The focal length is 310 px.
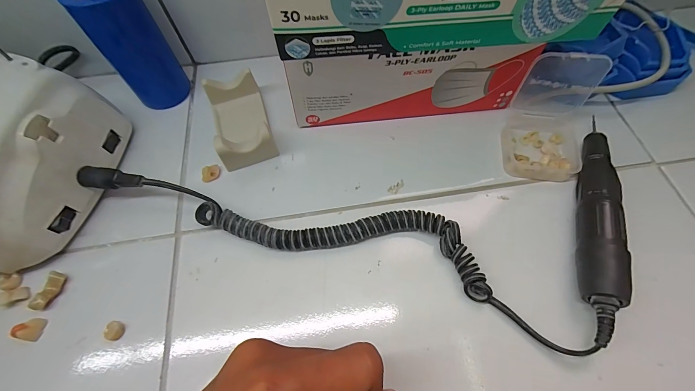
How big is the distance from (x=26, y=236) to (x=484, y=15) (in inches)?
12.84

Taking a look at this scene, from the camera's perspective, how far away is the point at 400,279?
0.224m

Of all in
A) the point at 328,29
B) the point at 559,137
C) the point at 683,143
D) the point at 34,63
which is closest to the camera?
the point at 328,29

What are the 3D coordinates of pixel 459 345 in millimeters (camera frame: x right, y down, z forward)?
(75, 99, 204)

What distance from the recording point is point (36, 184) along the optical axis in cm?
20.3

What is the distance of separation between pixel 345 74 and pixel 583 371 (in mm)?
259

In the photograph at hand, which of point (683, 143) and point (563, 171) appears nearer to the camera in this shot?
point (563, 171)

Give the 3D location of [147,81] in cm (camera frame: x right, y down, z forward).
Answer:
(-18.3, -10.4, 28.0)

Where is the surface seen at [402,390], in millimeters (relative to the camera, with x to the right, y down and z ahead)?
(34, 122, 191)

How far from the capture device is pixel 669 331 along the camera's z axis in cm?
20.7

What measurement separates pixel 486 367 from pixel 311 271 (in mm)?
132

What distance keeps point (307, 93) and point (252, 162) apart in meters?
0.074

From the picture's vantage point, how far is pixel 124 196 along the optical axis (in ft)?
0.854

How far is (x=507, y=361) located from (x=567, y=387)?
0.036 m

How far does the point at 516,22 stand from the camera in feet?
0.616

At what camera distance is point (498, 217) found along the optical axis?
0.805ft

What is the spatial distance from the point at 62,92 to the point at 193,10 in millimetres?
140

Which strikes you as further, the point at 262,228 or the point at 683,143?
the point at 683,143

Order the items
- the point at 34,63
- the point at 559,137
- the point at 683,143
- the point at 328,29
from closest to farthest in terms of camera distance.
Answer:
the point at 328,29
the point at 34,63
the point at 559,137
the point at 683,143

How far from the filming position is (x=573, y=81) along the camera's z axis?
0.274 metres

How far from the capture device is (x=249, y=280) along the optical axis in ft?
0.741

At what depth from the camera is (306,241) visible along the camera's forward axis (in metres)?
0.225

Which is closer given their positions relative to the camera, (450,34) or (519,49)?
(450,34)
